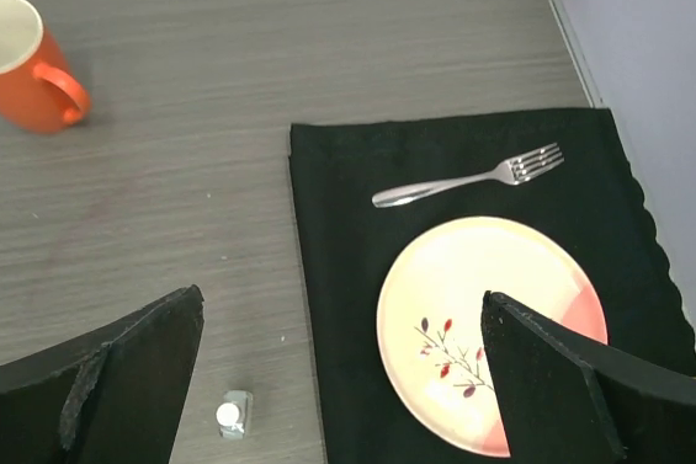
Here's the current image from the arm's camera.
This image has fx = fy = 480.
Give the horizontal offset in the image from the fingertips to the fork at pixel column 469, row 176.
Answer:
The left-right offset of the fork at pixel column 469, row 176 with respect to the end effector is 0.123 meters right.
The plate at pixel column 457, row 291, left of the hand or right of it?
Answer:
To grasp the plate at pixel column 457, row 291, the jaws have to slide right.
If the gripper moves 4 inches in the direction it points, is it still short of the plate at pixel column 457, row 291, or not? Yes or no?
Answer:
Yes.
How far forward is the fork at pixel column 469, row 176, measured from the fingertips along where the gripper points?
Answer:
Along where the gripper points, the separation between its tips and the fork at pixel column 469, row 176 is 0.280 meters.
